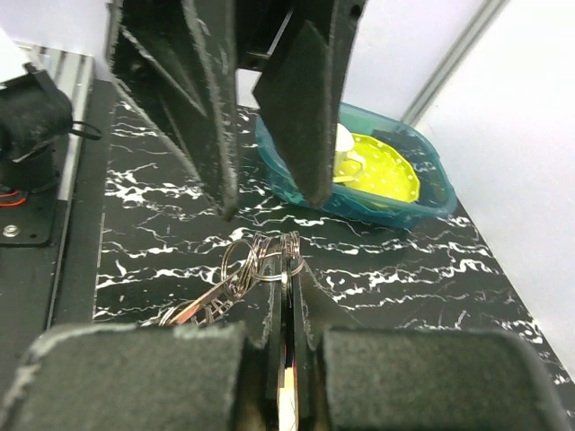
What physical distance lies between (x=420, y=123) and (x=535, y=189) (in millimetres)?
342

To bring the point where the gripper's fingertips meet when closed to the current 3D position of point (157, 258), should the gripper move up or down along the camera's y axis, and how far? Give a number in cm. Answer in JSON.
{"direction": "down", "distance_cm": 3.0}

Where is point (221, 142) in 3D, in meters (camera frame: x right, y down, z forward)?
(-0.024, -0.026, 0.120)

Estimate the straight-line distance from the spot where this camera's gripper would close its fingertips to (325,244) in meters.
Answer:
0.41

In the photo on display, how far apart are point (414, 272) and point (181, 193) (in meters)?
0.40

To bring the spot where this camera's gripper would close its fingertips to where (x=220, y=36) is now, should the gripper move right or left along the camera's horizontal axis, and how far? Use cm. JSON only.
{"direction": "left", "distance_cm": 2.1}

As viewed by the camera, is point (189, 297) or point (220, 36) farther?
point (189, 297)

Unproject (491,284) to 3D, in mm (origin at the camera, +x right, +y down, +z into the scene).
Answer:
(372, 120, 646)

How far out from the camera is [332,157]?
5.89 inches

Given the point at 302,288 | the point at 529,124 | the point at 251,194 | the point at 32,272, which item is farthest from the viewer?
the point at 529,124

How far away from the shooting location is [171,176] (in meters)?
0.53

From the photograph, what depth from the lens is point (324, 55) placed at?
0.14 metres

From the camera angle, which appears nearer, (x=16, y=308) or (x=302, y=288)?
(x=302, y=288)

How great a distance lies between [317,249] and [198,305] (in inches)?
8.39

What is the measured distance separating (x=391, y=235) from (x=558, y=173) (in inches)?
11.95

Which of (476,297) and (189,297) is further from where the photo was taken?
(476,297)

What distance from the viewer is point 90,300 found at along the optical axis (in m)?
0.39

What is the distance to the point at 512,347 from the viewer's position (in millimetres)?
33

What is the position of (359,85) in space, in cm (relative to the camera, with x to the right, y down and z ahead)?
(15.8, -30.7, 80.6)

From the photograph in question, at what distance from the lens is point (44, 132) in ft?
1.18

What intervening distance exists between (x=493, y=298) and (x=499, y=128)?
338 millimetres

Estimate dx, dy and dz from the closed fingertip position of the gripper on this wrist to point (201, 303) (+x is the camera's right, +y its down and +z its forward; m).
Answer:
(-0.101, 0.078, 0.255)

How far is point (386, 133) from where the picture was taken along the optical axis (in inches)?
28.92

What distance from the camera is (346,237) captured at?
58.5cm

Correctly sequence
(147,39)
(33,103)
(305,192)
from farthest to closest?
1. (33,103)
2. (305,192)
3. (147,39)

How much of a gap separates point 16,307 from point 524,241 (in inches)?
30.54

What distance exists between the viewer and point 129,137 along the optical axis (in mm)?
551
